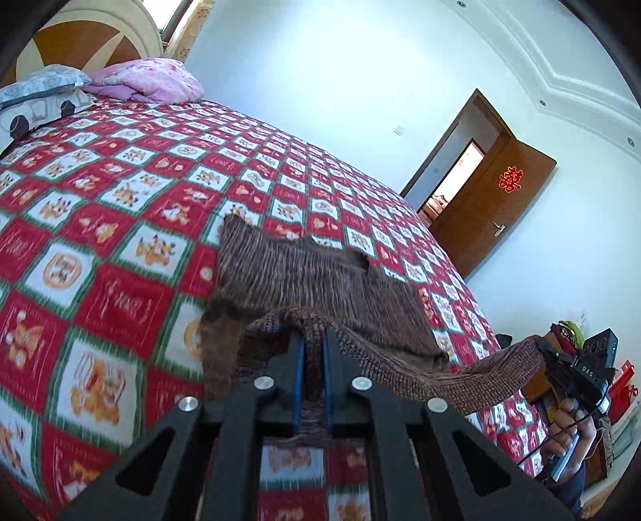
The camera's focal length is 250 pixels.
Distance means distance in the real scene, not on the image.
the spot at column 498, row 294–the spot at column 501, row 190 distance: 114.7cm.
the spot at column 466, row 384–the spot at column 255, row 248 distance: 30.3cm.
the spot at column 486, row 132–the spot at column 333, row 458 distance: 524.7cm.
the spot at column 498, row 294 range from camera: 188.1cm.
